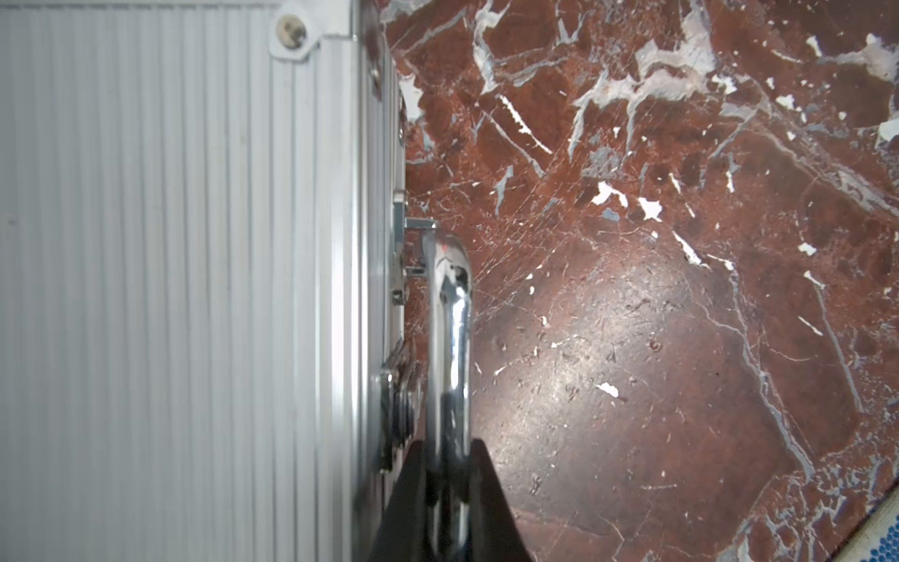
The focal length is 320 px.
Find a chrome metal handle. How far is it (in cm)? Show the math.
Location: (447, 266)
Endpoints: (426, 394), (469, 394)
Apparent size = 469 - 426 = 43 px
Physical size ≈ 1.1 cm
Depth = focal length · physical size / apparent size = 320 · 1.1 / 43 = 8.2 cm
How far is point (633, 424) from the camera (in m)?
0.154
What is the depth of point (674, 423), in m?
0.155
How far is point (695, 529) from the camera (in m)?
0.158
